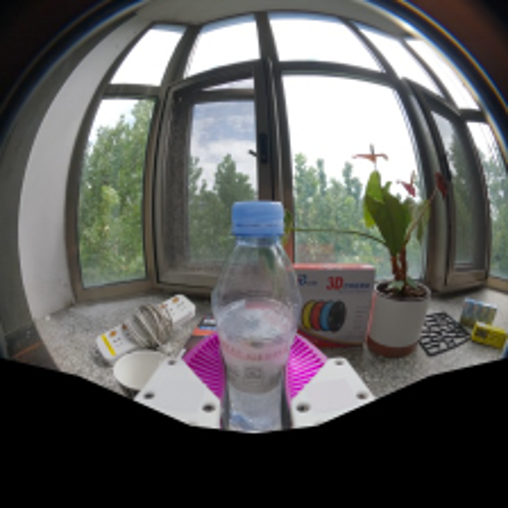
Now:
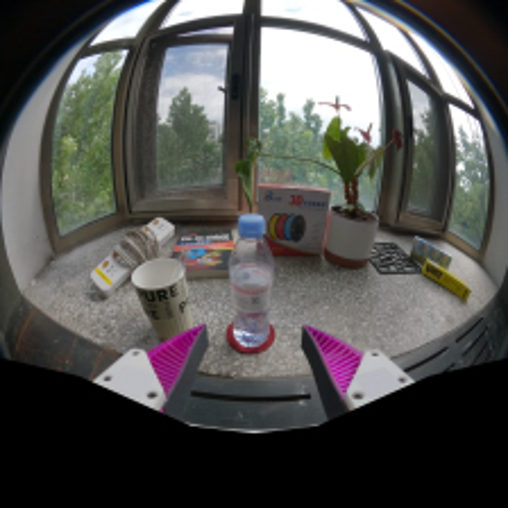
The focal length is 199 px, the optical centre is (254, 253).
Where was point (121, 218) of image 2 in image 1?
[149, 286]
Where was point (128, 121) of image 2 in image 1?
[156, 183]
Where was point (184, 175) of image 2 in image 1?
[216, 249]
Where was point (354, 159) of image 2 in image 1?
[401, 223]
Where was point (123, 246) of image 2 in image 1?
[134, 320]
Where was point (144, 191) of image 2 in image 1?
[173, 262]
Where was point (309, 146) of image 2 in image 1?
[352, 213]
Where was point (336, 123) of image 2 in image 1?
[376, 179]
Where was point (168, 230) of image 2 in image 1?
[189, 310]
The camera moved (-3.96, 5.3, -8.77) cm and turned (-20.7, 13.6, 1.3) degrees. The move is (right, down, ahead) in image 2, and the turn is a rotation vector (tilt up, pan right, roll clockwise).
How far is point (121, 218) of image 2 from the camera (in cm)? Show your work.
In image 1: (149, 286)
Lens distortion: too large to triangulate
Depth by eye ≈ 84.5 cm
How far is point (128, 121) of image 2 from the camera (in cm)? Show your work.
In image 1: (156, 183)
Lens distortion: too large to triangulate
Depth by eye ≈ 58.5 cm
